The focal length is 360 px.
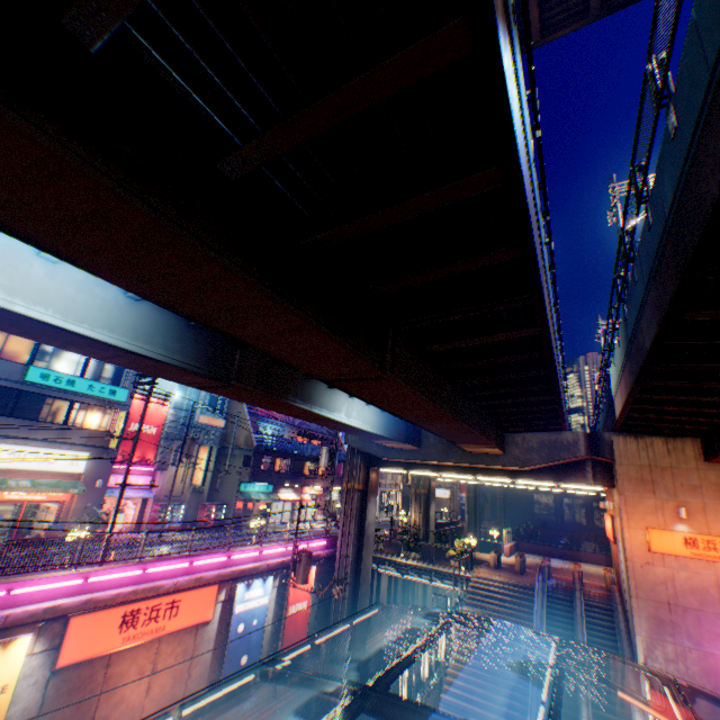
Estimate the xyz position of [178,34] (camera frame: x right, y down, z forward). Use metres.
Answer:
(-1.79, -3.21, 3.54)

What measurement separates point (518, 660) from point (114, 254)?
24.8 meters

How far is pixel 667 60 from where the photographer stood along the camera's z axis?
217 inches

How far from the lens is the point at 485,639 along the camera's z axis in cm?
1994

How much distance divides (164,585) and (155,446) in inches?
597

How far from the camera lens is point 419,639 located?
432 inches

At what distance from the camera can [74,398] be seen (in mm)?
22859

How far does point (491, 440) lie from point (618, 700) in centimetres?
1270

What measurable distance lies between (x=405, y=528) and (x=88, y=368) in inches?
1290

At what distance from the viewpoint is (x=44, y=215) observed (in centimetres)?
399

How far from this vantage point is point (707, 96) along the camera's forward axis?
184 inches

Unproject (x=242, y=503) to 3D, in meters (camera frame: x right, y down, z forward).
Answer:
(-10.98, 13.40, 33.62)

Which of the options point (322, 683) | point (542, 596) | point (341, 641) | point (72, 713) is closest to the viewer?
point (322, 683)

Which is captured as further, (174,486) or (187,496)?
(187,496)

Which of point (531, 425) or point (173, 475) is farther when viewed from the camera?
point (173, 475)

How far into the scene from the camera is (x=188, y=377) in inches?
434

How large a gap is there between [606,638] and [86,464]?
1270 inches

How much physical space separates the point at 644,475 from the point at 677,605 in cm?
559

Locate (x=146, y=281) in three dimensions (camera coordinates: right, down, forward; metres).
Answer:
(-3.12, -1.14, 5.26)

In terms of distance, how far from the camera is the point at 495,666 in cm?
1850

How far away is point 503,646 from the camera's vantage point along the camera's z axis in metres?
19.5

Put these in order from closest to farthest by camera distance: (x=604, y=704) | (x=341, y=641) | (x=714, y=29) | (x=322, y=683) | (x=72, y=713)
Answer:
(x=714, y=29), (x=322, y=683), (x=72, y=713), (x=604, y=704), (x=341, y=641)

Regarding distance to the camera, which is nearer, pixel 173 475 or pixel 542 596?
pixel 542 596
